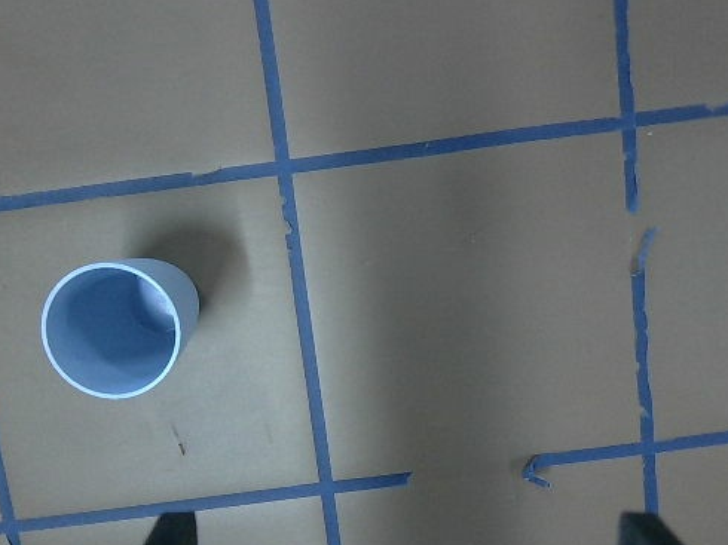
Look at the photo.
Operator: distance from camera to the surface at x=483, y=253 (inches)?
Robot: 19.3 in
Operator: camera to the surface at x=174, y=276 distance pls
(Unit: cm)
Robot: 43.8 cm
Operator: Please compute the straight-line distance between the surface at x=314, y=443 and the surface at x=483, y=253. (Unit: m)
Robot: 0.186 m
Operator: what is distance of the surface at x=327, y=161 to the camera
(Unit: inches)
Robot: 18.8 in
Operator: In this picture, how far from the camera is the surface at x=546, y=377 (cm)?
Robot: 50.3 cm
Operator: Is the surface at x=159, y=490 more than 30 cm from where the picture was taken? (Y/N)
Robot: Y
